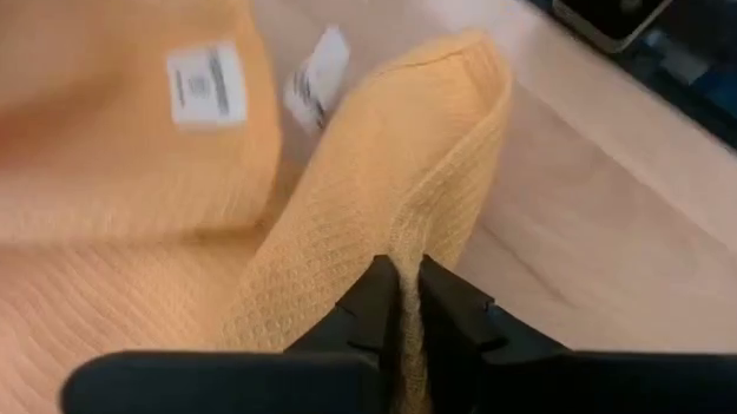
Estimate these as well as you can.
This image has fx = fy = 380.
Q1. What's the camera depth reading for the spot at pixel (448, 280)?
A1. Around 86 mm

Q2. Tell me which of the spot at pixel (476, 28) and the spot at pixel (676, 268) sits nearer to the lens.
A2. The spot at pixel (676, 268)

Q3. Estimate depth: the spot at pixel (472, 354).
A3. Around 63 mm

